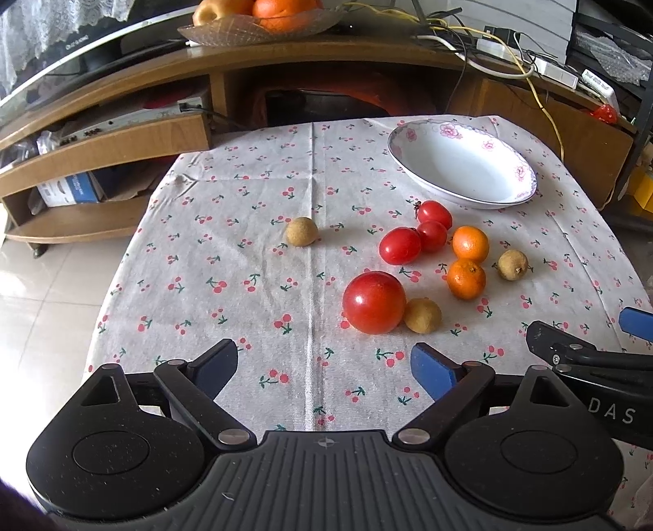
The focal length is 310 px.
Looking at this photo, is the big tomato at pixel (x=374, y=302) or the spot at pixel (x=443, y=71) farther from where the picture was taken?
spot at pixel (x=443, y=71)
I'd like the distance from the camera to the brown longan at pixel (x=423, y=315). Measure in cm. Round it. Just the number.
20
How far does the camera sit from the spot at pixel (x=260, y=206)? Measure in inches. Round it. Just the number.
12
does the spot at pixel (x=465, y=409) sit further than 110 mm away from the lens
No
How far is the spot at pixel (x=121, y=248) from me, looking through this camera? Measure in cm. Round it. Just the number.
62
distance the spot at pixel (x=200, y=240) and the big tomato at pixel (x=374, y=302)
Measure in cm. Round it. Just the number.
17
